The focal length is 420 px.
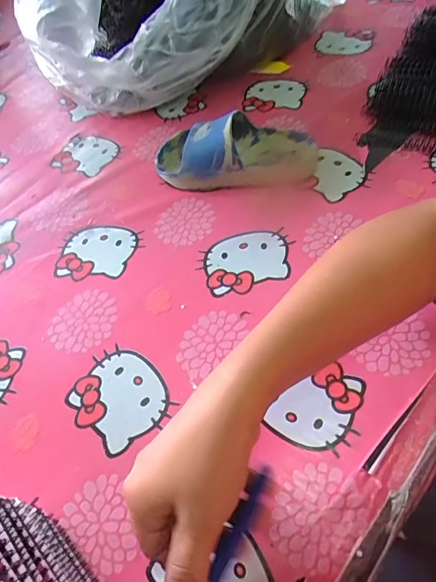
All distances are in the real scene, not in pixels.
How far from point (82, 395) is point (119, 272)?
128mm

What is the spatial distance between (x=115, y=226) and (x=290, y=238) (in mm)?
191

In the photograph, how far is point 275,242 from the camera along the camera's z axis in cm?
41.6

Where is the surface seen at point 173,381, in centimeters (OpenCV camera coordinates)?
(-3.7, 7.6, 35.1)

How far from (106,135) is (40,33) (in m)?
0.131

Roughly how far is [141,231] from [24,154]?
0.236 m

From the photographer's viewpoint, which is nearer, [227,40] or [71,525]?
[71,525]

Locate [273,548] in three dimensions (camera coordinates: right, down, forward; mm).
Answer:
(37, 169, 274)

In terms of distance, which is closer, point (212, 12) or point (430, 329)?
point (430, 329)

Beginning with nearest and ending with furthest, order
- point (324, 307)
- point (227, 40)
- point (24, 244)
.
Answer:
point (324, 307) → point (24, 244) → point (227, 40)

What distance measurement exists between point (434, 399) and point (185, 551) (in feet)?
0.692

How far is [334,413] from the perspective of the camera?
319 millimetres

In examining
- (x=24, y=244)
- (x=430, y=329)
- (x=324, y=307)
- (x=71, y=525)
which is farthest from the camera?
(x=24, y=244)

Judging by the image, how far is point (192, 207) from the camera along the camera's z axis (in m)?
0.461

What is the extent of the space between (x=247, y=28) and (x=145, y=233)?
32.0cm

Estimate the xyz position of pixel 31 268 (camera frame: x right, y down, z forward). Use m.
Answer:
(-0.198, -0.023, 0.442)

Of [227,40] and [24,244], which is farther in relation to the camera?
[227,40]

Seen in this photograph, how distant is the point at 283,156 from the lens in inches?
18.25

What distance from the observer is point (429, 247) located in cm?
27.2

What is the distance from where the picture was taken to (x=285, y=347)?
0.245 m

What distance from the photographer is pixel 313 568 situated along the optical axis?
266 mm

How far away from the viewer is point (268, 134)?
0.484m

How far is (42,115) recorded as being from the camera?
608 mm
